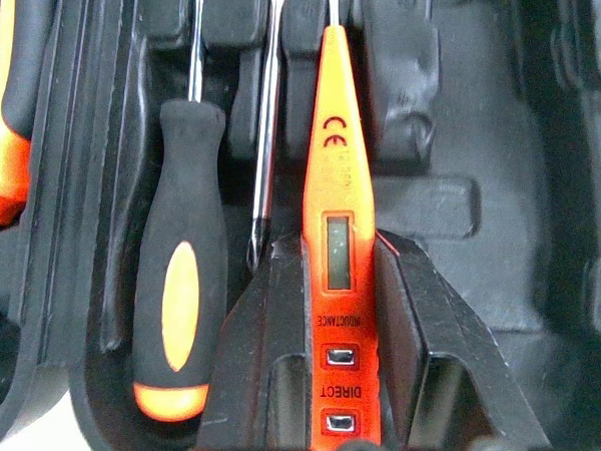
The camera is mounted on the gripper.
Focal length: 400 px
The depth at point column 578, row 159 is 100mm.
The slim orange tester screwdriver at column 337, row 151 sits 93mm from the camera.
Point column 166, row 425 appears at a camera distance of 98mm.
The estimated depth of point column 591, row 351 from the camera is 95mm.
Straight-line distance, the slim orange tester screwdriver at column 337, row 151 to point column 166, row 425: 79mm.
The picture puts point column 66, row 163 at a depth of 99mm.
